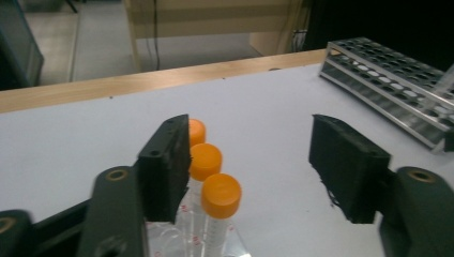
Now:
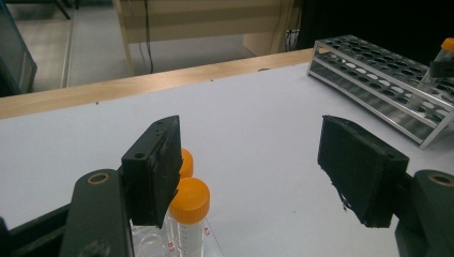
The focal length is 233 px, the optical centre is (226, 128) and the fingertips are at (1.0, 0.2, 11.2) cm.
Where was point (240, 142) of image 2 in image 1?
[252, 141]
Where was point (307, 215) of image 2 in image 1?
[320, 215]
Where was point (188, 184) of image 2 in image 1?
[220, 180]
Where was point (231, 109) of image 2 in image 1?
[243, 108]
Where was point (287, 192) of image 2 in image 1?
[300, 191]
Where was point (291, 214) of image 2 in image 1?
[305, 213]
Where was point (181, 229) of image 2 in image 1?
[210, 223]
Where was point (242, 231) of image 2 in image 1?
[258, 228]
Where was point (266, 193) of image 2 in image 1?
[279, 191]
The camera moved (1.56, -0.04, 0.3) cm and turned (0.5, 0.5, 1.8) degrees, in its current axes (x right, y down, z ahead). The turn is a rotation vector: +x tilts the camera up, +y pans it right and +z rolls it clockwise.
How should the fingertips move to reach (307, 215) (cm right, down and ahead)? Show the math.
Match in image 1: (320, 215)
Lens distortion: small
With the camera's turn undone = (320, 215) rotated by (-0.5, -0.5, -1.8) degrees = (321, 214)
Parallax in x = 321 - 307 = 14 px
Pixels from centre = 321 - 226 = 95 px
Depth = (focal length * move right - pixels from centre * move ahead) / parallax = (233 * 1.56 - 95 * 0.3) / 14 = (363.48 - 28.5) / 14 = 334.98 / 14 = 23.9 cm
Right of the camera = (x - centre x) * depth / focal length = (307 - 226) * 23.9 / 233 = 8.3 cm
Down from the camera = (y - centre y) * depth / focal length = (215 - 128) * 23.9 / 233 = 8.9 cm
From the fingertips = (right, down, depth) - fingertips = (8.3, 8.9, 23.9) - (1.0, 0.2, 11.2) = (7.3, 8.7, 12.7) cm
If I closed now, would that point be between the fingertips? no
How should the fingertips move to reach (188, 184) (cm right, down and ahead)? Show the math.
Match in image 1: (220, 180)
Lens distortion: small
With the camera's turn undone = (220, 180) rotated by (-0.5, -0.5, -1.8) degrees = (220, 182)
Parallax in x = 220 - 188 = 32 px
Pixels from centre = 220 - 226 = -6 px
Depth = (focal length * move right - pixels from centre * move ahead) / parallax = (233 * 1.56 - (-6) * 0.3) / 32 = (363.48 - (-1.8)) / 32 = 365.28 / 32 = 11.4 cm
Right of the camera = (x - centre x) * depth / focal length = (188 - 226) * 11.4 / 233 = -1.9 cm
Down from the camera = (y - centre y) * depth / focal length = (184 - 128) * 11.4 / 233 = 2.7 cm
From the fingertips = (right, down, depth) - fingertips = (-1.9, 2.7, 11.4) - (1.0, 0.2, 11.2) = (-2.9, 2.5, 0.2) cm
If I closed now, would that point be between the fingertips? no
